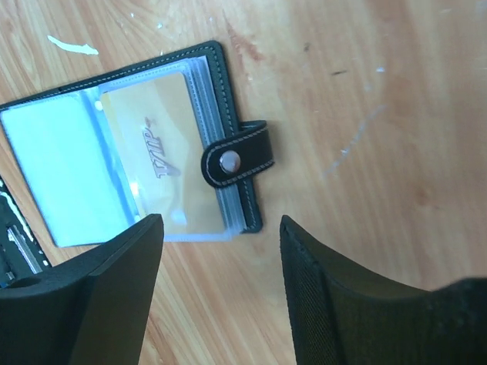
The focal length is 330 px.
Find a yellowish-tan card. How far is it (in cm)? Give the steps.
Position in the image: (149, 108)
Edges: (141, 83), (183, 234)
Size in pixels = √((183 - 141)² + (234 - 83)²) = 157 px
Physical size ≈ 8.4 cm
Distance from the camera = focal length · physical size / size in pixels = 330 · 8.4 / 157 = 17.7 cm
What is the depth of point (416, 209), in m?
0.160
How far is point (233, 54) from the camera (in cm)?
16.1
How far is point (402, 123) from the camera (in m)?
0.149
